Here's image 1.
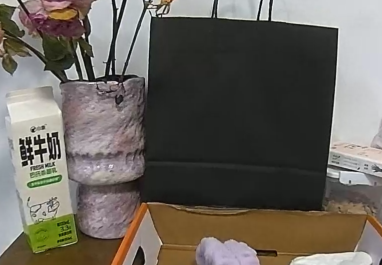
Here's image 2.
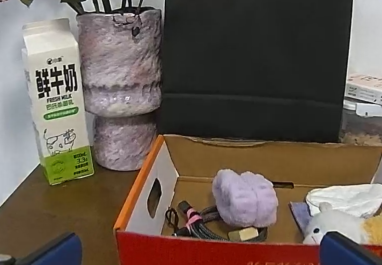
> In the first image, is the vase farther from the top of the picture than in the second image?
yes
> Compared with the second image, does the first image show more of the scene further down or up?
up
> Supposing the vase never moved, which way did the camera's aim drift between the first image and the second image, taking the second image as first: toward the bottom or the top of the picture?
the top
